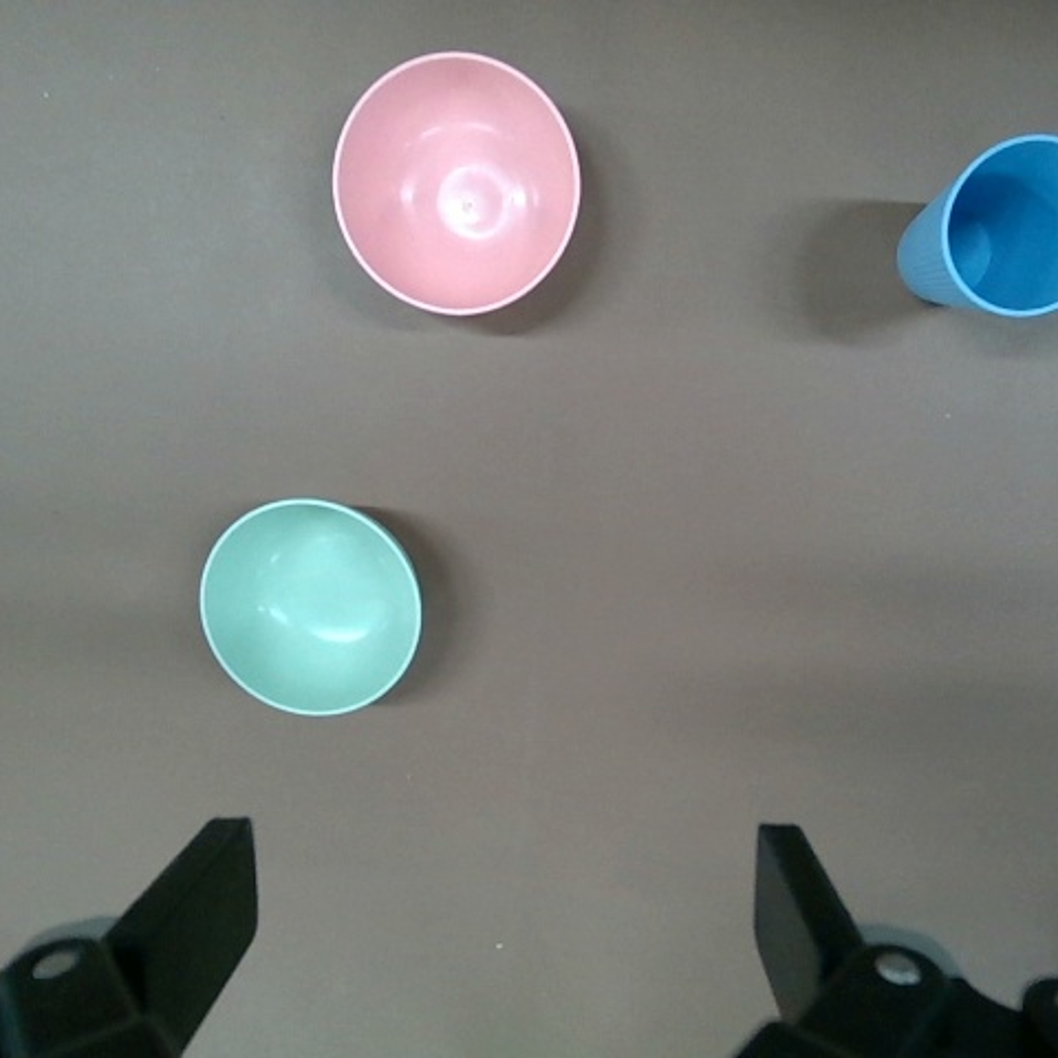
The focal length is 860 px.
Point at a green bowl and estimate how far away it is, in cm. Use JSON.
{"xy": [311, 600], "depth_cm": 56.3}
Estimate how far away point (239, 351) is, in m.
0.538
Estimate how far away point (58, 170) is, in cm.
52.1
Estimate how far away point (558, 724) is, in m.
0.574
